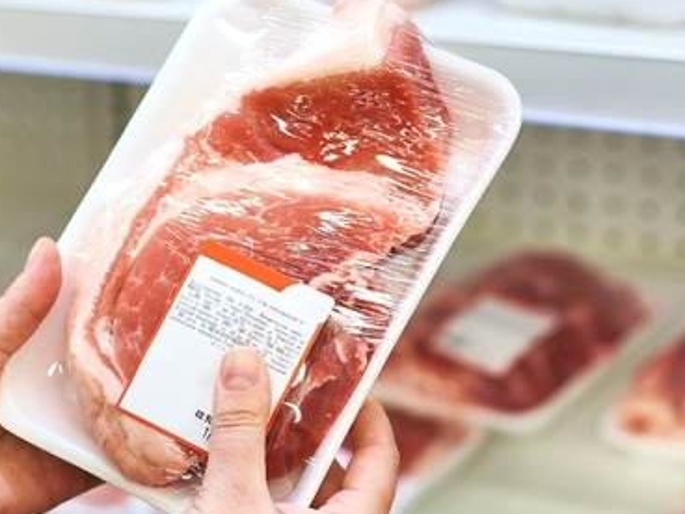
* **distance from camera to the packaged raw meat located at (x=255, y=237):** 1002 millimetres
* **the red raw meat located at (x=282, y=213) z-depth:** 1011 millimetres
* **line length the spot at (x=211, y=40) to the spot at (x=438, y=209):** 149 millimetres
